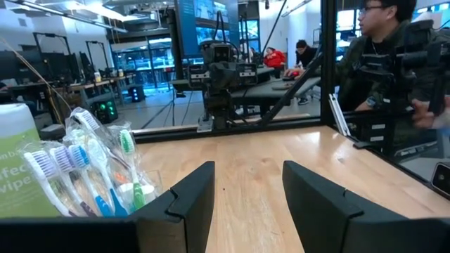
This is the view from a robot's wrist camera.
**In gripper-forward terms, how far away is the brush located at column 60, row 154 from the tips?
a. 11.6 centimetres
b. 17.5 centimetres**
a

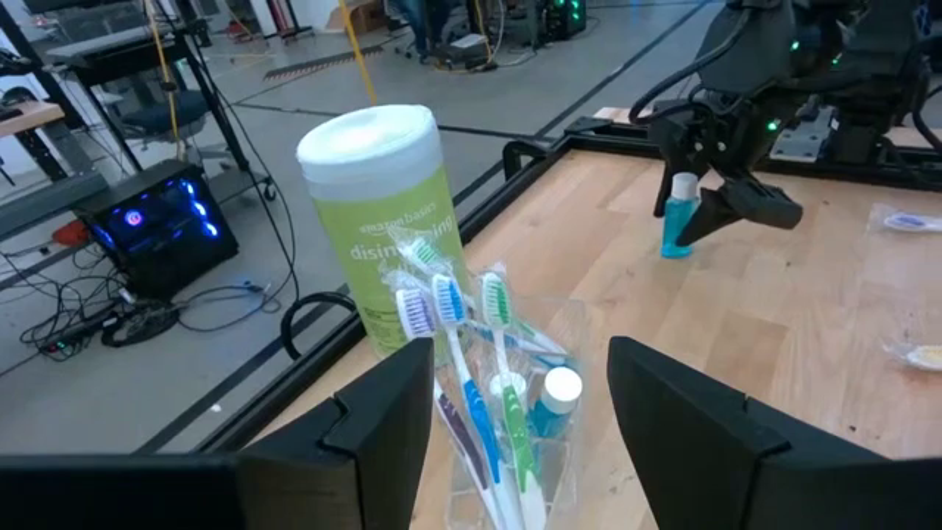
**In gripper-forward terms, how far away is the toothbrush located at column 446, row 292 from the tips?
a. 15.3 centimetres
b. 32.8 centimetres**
a

